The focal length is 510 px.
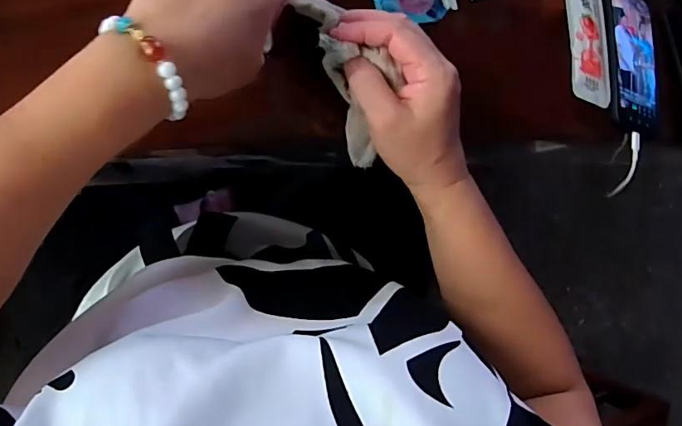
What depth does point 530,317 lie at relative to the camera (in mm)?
352

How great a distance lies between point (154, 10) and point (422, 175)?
0.648 feet

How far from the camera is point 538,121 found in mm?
433

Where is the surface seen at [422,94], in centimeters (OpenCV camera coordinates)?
(5.4, -7.6, 32.3)

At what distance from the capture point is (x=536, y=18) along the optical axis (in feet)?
1.400

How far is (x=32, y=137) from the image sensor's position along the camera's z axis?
202mm

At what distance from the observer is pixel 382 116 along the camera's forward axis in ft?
1.049

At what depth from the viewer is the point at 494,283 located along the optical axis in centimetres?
35.2

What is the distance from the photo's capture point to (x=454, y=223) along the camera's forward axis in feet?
1.155

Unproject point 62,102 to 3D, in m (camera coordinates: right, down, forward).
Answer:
(-0.127, -0.055, 0.209)

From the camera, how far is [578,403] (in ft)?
1.098

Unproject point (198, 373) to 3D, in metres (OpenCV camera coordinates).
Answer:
(-0.061, 0.071, 0.211)

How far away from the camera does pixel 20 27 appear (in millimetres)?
310
